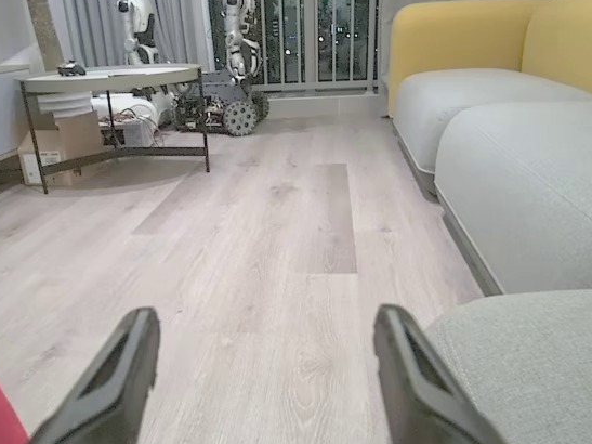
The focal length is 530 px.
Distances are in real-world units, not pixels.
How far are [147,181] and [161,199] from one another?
0.319m

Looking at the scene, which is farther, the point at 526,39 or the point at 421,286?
the point at 526,39

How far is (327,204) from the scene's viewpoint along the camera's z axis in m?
2.025

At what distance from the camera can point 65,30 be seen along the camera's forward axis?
3.429 metres

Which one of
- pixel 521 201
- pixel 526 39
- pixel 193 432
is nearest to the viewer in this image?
pixel 193 432

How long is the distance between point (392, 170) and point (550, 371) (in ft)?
6.772

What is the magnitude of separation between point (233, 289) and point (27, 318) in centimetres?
50.2

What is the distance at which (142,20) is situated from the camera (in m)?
3.371

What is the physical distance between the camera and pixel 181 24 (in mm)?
3722

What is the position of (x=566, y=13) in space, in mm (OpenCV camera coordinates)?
(1130, -870, 2358)

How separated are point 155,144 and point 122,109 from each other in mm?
270

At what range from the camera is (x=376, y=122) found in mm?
3530

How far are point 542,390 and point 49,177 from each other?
242.5 cm

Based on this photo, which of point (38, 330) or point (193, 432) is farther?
point (38, 330)

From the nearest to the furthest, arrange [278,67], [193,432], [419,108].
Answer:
[193,432] → [419,108] → [278,67]

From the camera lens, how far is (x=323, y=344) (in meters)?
1.129

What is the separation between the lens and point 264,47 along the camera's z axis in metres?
4.106

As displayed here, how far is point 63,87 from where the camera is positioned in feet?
7.153

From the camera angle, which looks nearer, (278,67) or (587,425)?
(587,425)

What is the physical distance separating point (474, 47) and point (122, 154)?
1.866 meters

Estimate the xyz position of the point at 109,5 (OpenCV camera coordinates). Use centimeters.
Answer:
(-124.0, -143.7, 357.8)

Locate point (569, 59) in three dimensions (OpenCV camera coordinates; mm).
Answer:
(1098, -653, 2264)

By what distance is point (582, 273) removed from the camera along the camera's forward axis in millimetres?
754
